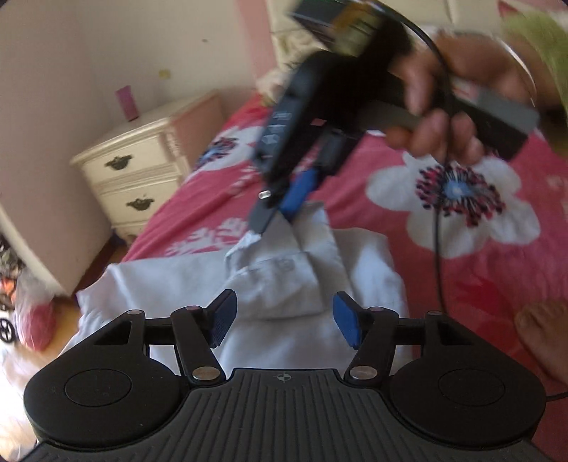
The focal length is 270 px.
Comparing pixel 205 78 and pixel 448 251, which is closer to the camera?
pixel 448 251

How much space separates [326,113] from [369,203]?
0.178 metres

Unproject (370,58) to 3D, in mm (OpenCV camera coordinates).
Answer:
(49, -100, 123)

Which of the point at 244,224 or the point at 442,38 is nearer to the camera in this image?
the point at 442,38

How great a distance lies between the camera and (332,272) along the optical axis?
208 mm

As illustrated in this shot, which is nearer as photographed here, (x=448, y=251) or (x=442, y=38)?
(x=442, y=38)

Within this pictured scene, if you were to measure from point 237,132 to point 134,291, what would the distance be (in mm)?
444

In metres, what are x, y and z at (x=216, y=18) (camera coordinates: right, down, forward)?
(-0.273, -0.855, 0.770)

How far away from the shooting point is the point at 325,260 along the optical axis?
8.30 inches

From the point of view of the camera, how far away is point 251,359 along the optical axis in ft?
0.569

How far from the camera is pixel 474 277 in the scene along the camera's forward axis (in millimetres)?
195

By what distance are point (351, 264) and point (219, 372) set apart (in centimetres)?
17.8

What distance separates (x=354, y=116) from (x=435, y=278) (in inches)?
6.09

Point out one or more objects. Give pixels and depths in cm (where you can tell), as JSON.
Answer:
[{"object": "white shirt", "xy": [199, 281], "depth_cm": 23.9}, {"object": "cream nightstand", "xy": [142, 167], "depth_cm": 78.7}, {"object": "pink cup", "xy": [127, 100], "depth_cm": 88.7}, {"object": "bed", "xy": [373, 167], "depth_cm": 36.0}, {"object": "black cable", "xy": [438, 213]}]

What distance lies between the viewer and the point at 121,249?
1177 mm

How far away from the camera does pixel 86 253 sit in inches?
39.86

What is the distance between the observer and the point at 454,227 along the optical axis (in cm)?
24.4

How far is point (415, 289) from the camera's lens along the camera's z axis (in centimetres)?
20.5
